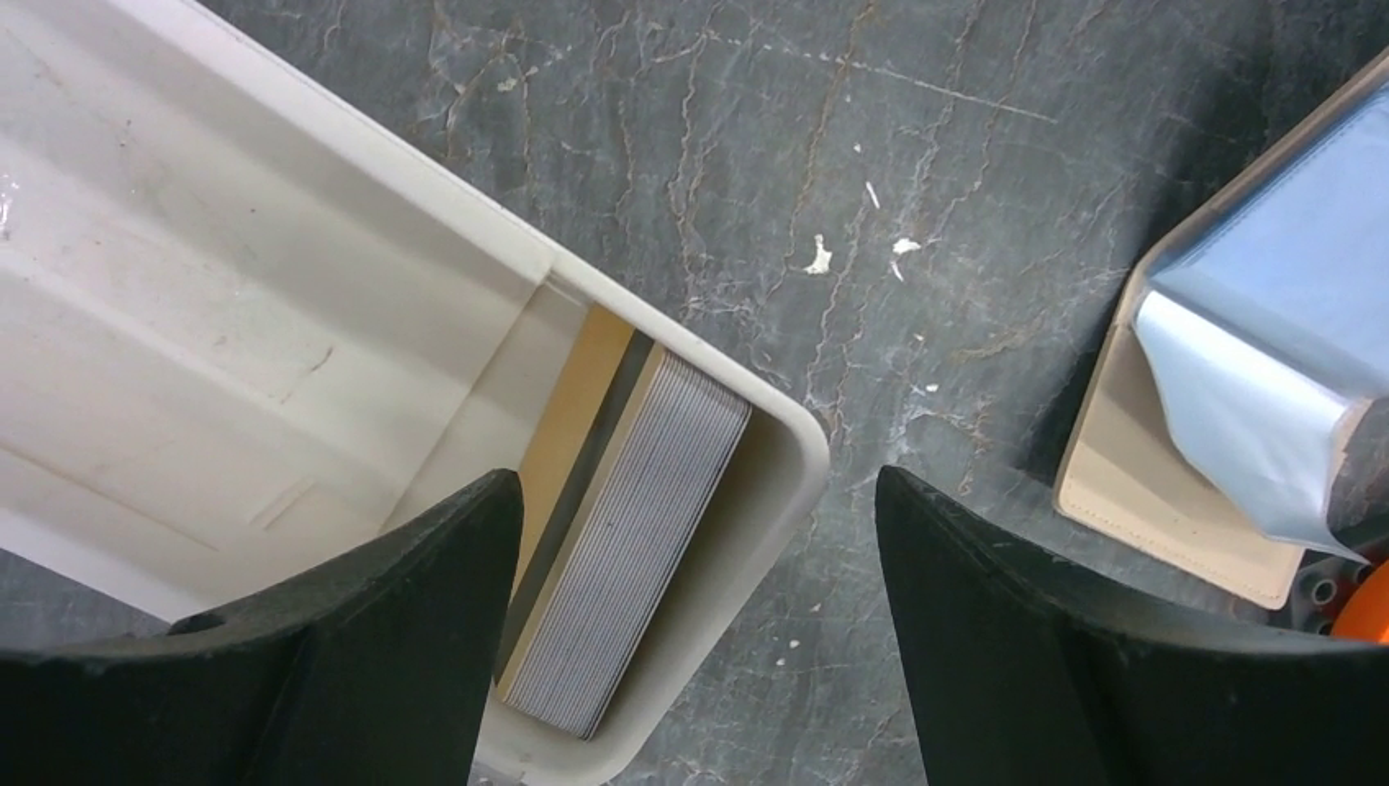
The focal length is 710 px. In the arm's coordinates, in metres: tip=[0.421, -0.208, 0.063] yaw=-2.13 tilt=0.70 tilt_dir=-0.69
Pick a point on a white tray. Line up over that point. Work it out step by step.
White tray: pixel (292, 318)
Spot straight below the gripper: (696, 483)
Offset right in the image ≈ -0.096 m
Offset up in the image ≈ 0.032 m
Image right, in the arm's axes = (cos(yaw), sin(yaw)) = (cos(-2.13), sin(-2.13)) = (-0.531, -0.848)
Image up, in the arm's axes = (-sin(yaw), cos(yaw)) = (0.848, -0.531)
Move = offset right × image right + offset up × image up = -0.096 × (-0.531, -0.848) + 0.032 × (0.848, -0.531) = (0.078, 0.064) m
Target = tip + move = (0.421, -0.208) + (0.078, 0.064) = (0.499, -0.144) m
Length of the move = √(0.078² + 0.064²) = 0.101 m
Lined up to begin with (within 0.02 m)? 0.101 ≥ 0.02, so no
